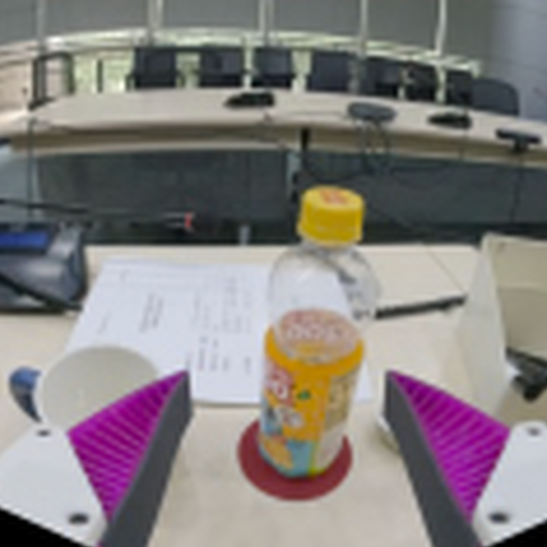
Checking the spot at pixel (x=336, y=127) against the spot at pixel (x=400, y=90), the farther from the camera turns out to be the spot at pixel (x=400, y=90).
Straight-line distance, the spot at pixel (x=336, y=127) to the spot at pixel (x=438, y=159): 1.8 ft.
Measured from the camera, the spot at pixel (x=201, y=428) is 1.0 ft away.
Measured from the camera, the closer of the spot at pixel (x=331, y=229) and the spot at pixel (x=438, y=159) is the spot at pixel (x=331, y=229).
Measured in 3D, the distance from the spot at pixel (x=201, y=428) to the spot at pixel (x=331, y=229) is 0.7 ft.
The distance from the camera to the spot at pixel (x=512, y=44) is 10.3 ft.
